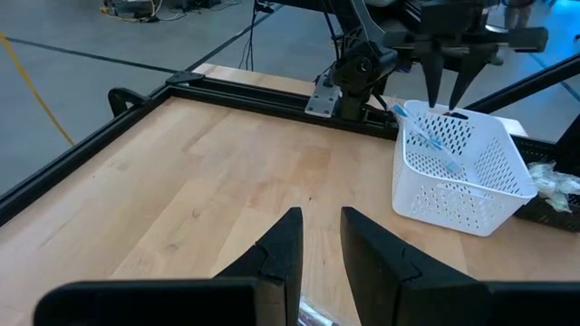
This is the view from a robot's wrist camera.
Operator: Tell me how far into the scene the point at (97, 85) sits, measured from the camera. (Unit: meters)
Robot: 2.381 meters
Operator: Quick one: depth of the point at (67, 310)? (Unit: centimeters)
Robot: 3.7 centimeters
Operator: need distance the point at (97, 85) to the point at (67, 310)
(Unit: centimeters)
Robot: 290.1 centimeters
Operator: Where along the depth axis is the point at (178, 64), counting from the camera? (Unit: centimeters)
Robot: 278.1 centimeters
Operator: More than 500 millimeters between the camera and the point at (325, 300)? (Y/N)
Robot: N
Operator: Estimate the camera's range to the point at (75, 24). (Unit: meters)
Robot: 3.411 meters
